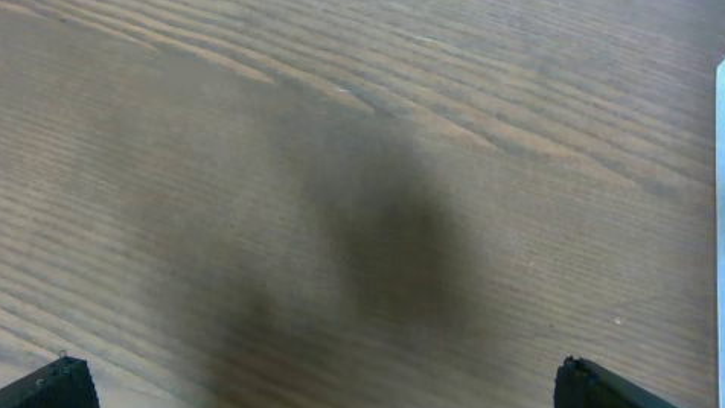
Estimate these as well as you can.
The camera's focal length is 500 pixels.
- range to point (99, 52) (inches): 11
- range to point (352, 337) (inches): 9
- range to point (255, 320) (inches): 9
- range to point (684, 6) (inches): 15
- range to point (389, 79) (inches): 12
